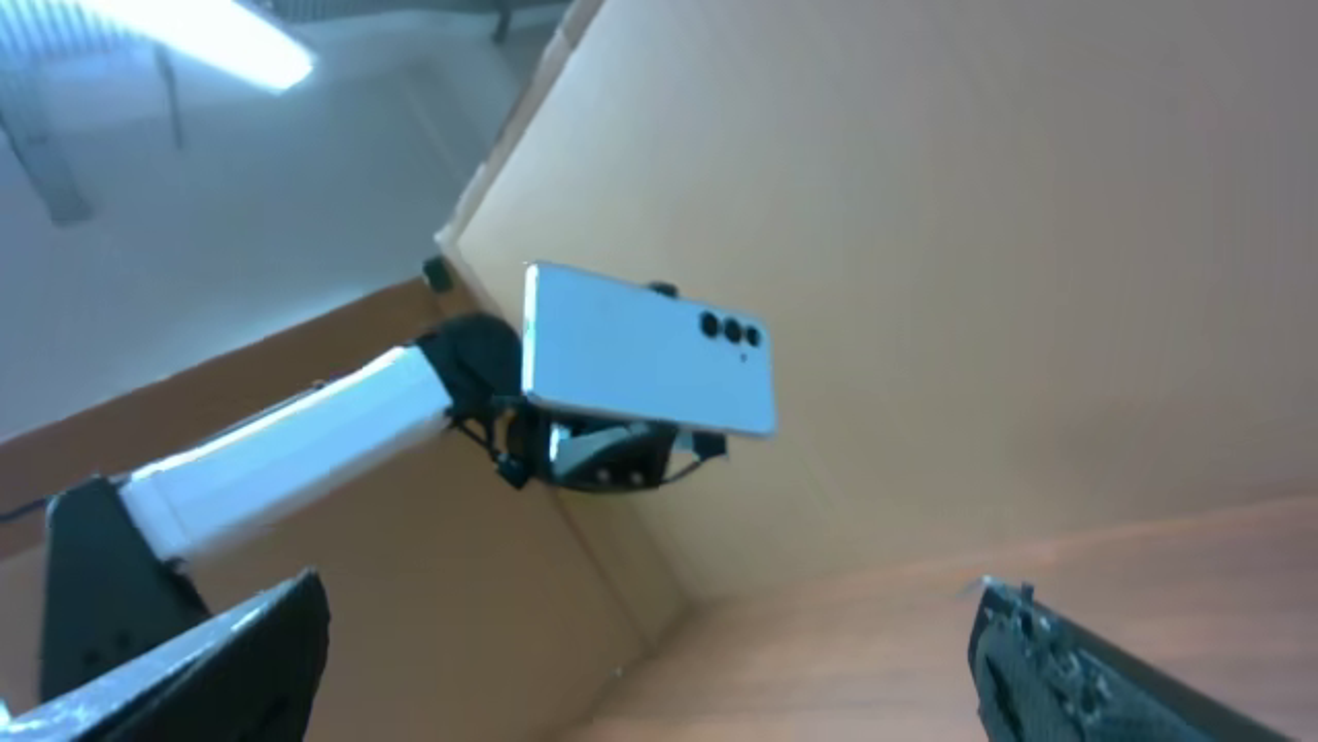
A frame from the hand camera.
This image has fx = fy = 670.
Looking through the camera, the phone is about 33 cm away.
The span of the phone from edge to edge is 7 cm.
